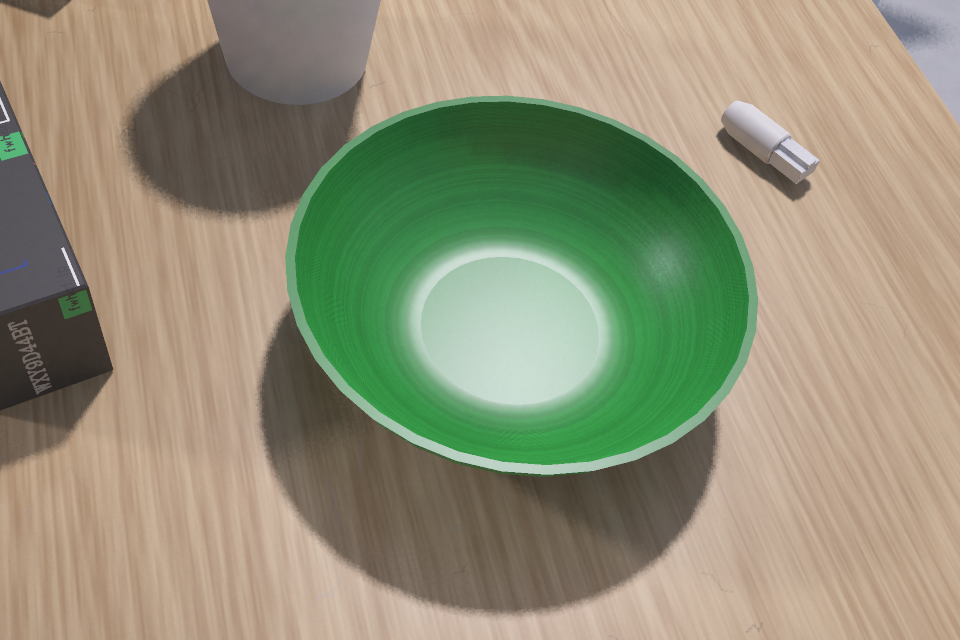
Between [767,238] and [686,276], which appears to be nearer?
[686,276]

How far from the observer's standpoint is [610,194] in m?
0.40

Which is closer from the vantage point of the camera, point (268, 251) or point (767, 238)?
point (268, 251)

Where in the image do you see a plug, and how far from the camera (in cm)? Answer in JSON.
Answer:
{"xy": [768, 141], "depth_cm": 43.8}

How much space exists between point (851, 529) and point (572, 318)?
11.5cm

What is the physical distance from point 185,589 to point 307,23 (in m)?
0.20

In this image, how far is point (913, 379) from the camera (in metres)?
0.39

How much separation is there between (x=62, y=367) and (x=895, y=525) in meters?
0.27

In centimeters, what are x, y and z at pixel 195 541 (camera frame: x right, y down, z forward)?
(-8.5, 6.6, 33.0)

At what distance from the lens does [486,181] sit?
40.4 centimetres

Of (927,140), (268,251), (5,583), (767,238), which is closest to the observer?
(5,583)

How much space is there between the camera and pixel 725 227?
37.2 centimetres

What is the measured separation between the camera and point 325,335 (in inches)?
13.53

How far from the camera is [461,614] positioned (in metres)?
0.33

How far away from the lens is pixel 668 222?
0.39m

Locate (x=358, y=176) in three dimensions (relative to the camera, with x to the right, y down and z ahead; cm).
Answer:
(-4.2, -4.9, 37.9)

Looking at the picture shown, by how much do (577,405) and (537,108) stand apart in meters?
0.11

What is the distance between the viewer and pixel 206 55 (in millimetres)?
450
